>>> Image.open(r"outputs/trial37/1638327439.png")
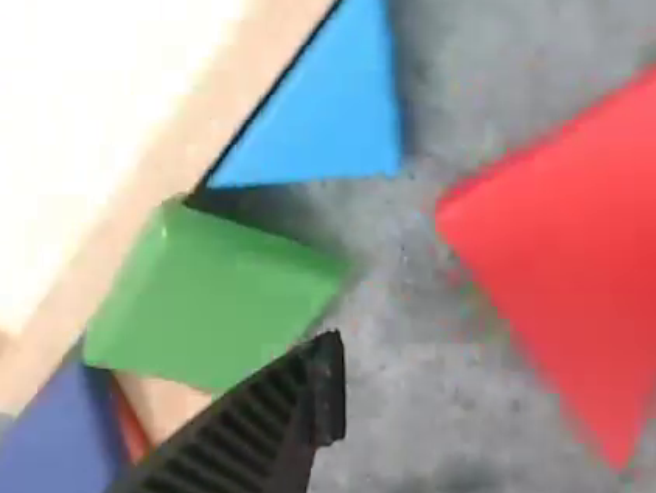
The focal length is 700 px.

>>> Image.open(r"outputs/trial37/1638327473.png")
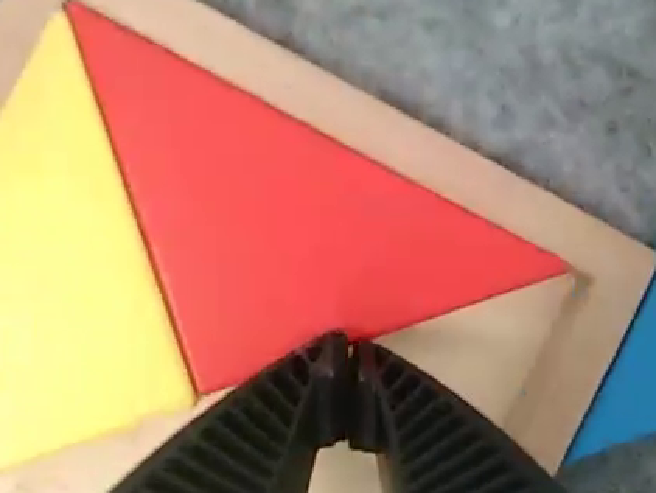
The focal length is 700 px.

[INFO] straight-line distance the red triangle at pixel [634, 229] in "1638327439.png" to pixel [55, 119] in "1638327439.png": 0.103 m.
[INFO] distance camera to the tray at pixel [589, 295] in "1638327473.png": 0.128 m.
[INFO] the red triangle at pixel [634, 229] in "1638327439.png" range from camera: 0.123 m.
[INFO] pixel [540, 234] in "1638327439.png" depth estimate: 0.125 m.
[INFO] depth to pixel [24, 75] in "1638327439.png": 0.123 m.
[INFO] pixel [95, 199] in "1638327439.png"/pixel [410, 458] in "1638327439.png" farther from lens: Pixel [410, 458] in "1638327439.png".
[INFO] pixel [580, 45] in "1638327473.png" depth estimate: 0.133 m.
